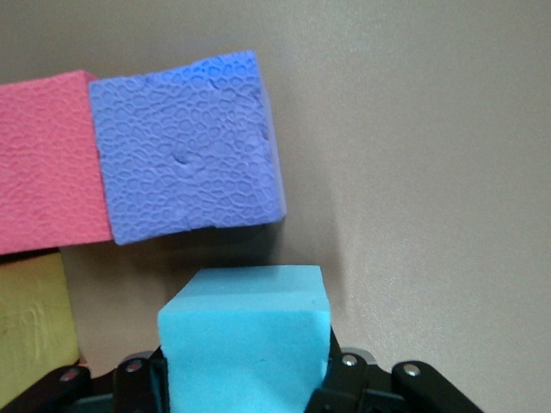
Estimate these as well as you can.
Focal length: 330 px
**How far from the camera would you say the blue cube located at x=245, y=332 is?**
11.0 cm

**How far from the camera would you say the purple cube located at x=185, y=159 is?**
11.2 cm

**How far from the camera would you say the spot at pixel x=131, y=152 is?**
11.2 cm

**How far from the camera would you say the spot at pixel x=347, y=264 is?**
17.1 cm

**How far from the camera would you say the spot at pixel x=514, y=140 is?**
16.5 cm

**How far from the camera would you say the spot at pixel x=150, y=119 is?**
11.2 cm

